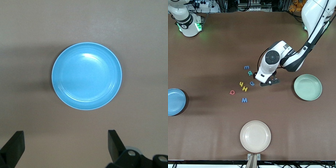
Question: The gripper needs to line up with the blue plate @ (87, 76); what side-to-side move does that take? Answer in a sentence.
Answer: Seen from the wrist camera, the blue plate @ (87, 76) is offset from the fingertips by 47 millimeters right.

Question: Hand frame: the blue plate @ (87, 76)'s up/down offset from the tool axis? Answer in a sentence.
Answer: In the tool frame, the up-or-down offset from the tool line to the blue plate @ (87, 76) is 41 millimeters up.

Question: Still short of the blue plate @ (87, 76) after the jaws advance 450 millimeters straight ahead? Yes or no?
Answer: no

